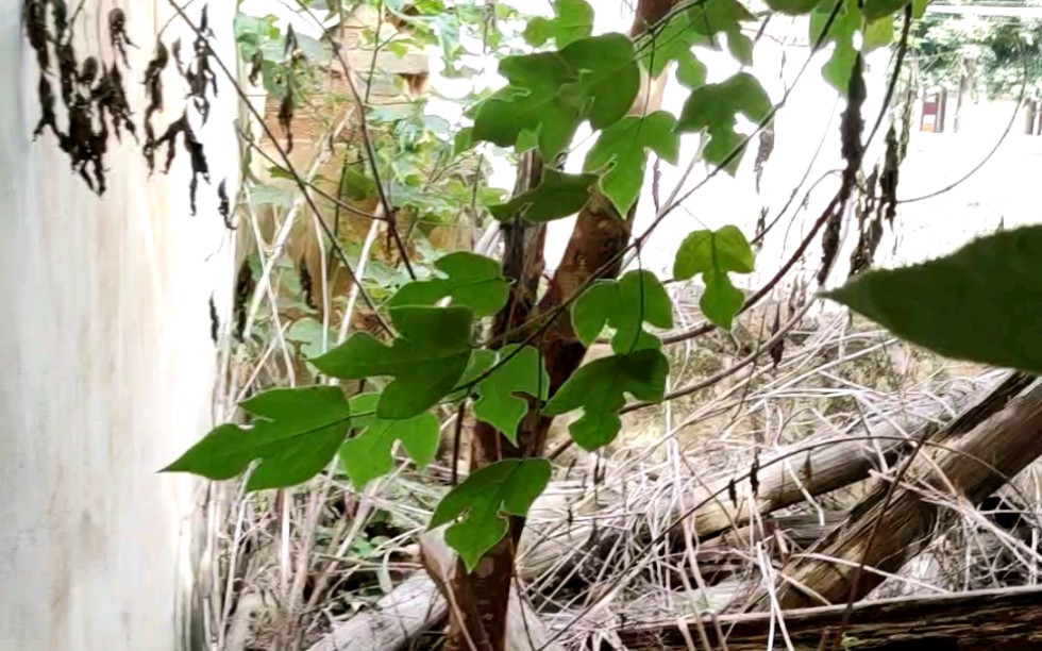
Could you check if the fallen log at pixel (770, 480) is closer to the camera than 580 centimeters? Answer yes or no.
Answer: Yes
